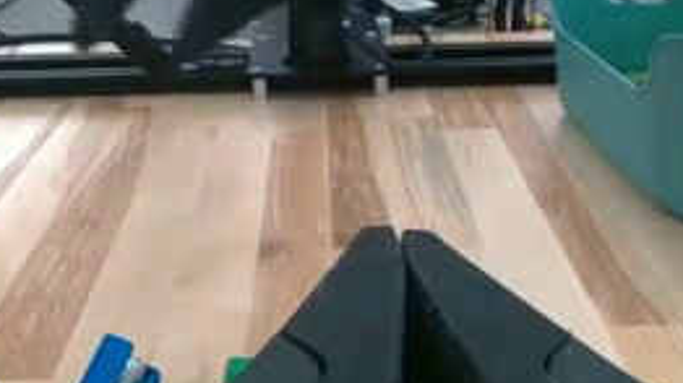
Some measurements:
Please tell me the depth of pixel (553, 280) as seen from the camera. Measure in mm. Around 460 millimeters.
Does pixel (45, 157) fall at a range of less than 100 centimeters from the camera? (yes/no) Yes.
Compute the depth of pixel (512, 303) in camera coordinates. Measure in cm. About 8.3 centimeters.
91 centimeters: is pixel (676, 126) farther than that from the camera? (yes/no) No.
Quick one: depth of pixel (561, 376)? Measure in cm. Estimated at 6.9 centimeters.
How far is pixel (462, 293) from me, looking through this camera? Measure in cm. 8.6 centimeters, roughly.
